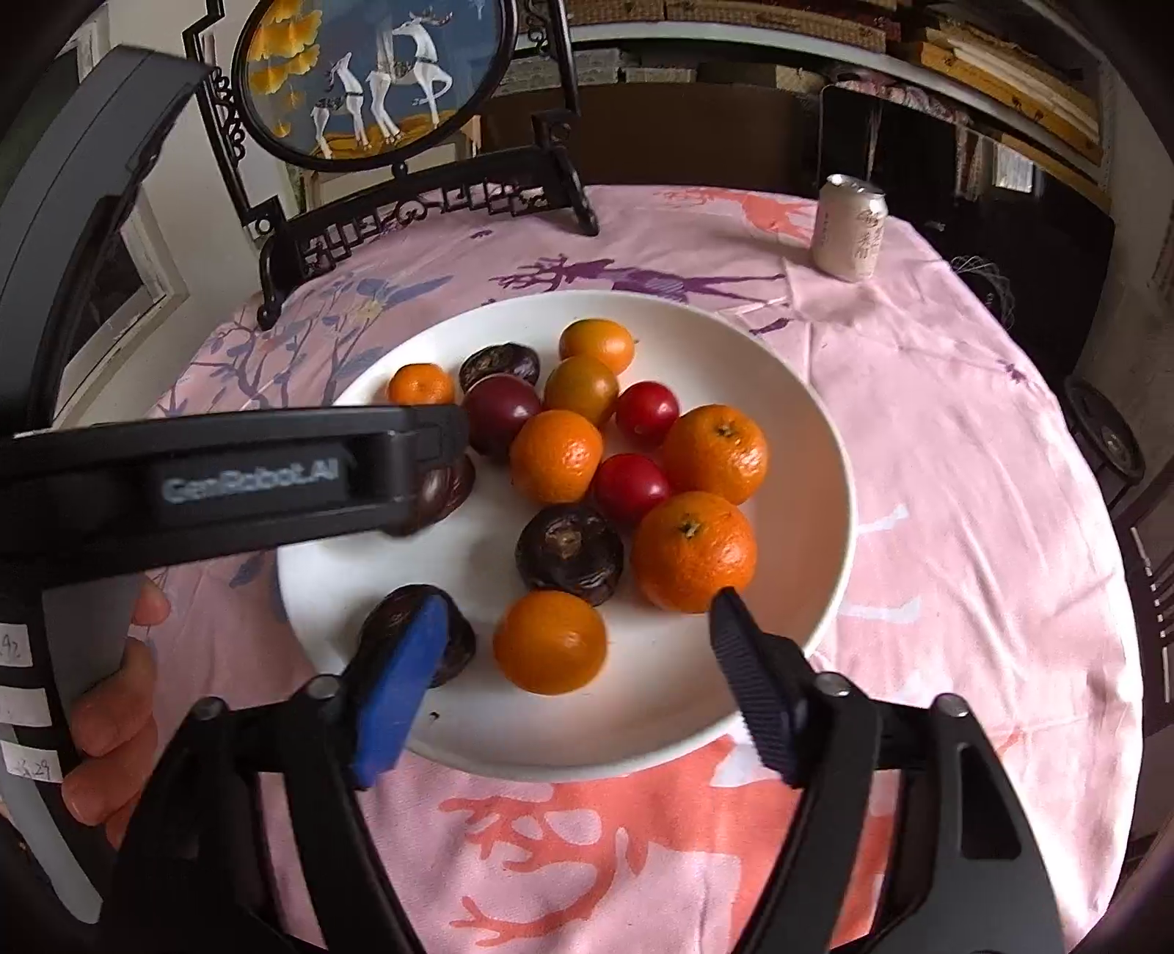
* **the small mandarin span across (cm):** 3.8
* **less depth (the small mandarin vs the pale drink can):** small mandarin
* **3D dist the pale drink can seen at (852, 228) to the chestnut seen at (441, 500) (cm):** 37.8
